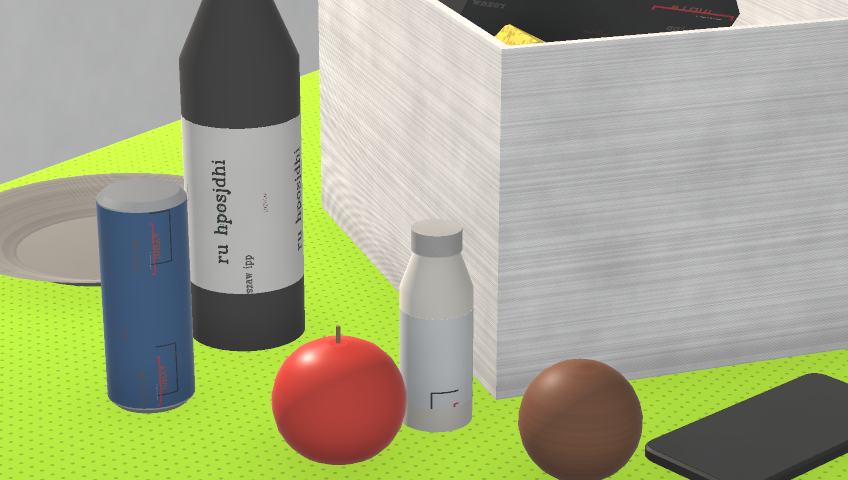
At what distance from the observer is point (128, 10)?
173.5 cm

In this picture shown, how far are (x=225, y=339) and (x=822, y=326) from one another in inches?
15.14

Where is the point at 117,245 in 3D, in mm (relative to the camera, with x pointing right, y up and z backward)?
(-178, -3, -1116)

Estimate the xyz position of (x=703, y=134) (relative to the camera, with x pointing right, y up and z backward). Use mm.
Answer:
(169, 64, -1161)

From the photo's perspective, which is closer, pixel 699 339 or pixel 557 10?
pixel 699 339

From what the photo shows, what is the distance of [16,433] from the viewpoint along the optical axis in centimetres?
112.9

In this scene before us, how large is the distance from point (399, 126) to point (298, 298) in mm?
138

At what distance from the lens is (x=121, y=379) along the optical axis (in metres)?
1.147

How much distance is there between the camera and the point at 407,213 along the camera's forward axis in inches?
51.24

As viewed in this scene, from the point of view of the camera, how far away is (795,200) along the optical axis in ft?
3.931

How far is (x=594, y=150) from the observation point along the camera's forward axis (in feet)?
3.739

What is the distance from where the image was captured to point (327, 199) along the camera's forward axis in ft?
4.896

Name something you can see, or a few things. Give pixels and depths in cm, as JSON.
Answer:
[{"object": "ball", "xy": [580, 420], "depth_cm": 103.2}]

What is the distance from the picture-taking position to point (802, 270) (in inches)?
47.92

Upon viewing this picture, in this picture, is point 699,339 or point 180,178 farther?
point 180,178

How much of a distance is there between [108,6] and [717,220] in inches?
28.65

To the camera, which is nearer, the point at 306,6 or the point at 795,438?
the point at 795,438

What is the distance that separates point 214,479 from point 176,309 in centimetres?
11.6
